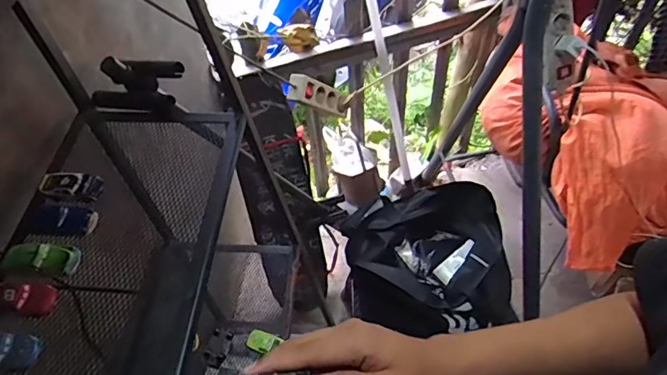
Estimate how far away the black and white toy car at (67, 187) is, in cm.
61.0
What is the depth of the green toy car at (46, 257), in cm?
53.9
